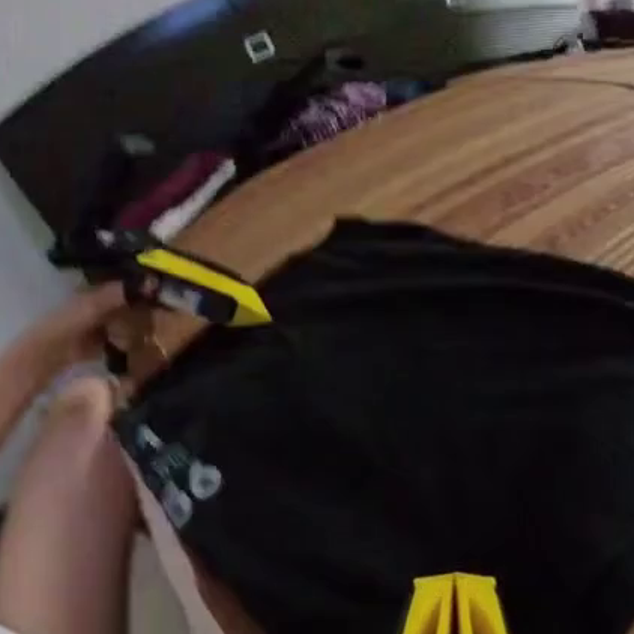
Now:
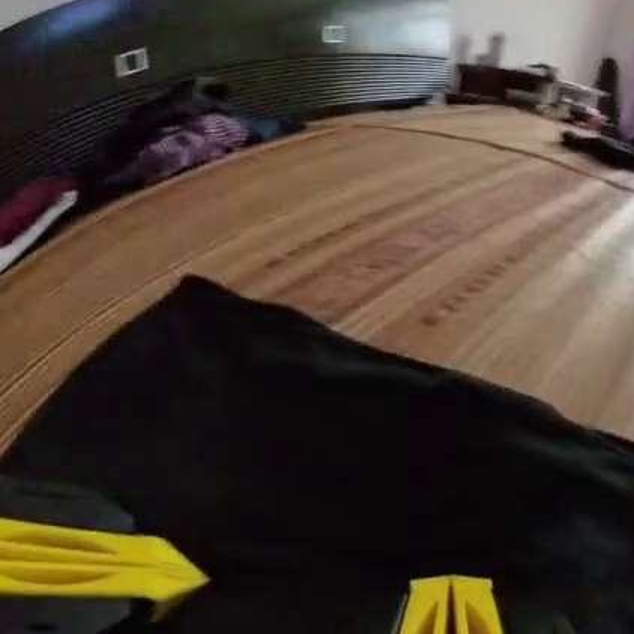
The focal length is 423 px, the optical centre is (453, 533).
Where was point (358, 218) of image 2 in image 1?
[497, 161]
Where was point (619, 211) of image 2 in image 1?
out of view
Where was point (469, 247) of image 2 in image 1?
[600, 180]
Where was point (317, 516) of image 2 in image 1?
[436, 390]
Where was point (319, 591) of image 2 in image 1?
[429, 444]
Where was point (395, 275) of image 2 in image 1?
[528, 207]
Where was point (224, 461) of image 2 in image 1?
[368, 353]
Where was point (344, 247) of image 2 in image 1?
[484, 186]
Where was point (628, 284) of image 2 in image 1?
out of view
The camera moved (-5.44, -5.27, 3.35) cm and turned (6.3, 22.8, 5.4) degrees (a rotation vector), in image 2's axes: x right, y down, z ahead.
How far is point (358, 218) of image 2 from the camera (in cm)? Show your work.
Same point in image 1: (497, 161)
Lens distortion: too large to triangulate
Depth by eye ~ 48.2 cm
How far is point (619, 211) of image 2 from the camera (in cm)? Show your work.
Same point in image 1: out of view, so can't triangulate
Depth by eye ~ 62.3 cm
